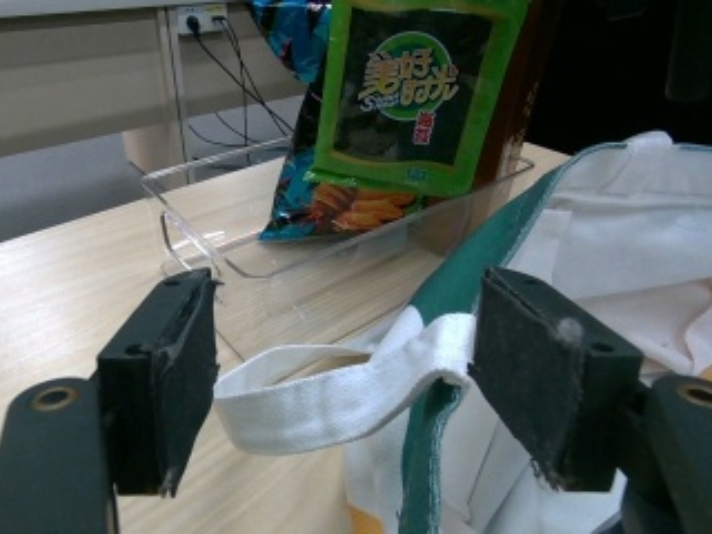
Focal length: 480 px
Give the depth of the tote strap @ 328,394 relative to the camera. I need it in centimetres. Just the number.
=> 14.6
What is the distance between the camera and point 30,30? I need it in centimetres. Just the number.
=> 65.3
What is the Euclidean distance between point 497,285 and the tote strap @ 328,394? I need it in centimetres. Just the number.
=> 7.1
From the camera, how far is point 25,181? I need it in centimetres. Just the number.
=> 123.6
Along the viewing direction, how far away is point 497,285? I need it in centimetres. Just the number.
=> 9.5
